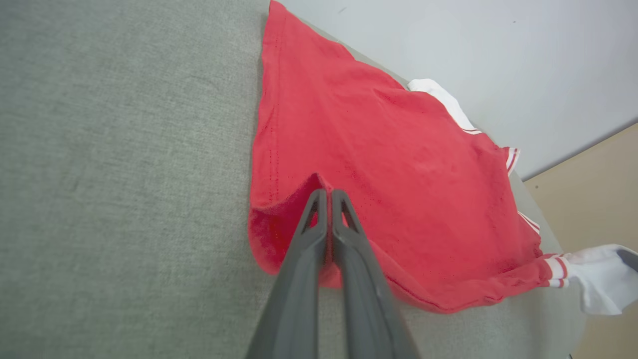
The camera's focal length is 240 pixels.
The range from the camera to the surface at column 266, row 216 is 15 centimetres.
The segment joining the surface at column 208, row 58 and the surface at column 494, row 102 has a length of 92 centimetres.
The distance from the camera to the surface at column 494, row 102 is 78 centimetres.
The surface at column 465, row 282 has a depth from the camera of 22 centimetres.
From the viewpoint of this photo, the surface at column 119, row 28 is 15 centimetres away.
Comparing how far the surface at column 99, row 300 and the surface at column 208, row 58 are from the camera, the nearer is the surface at column 99, row 300.
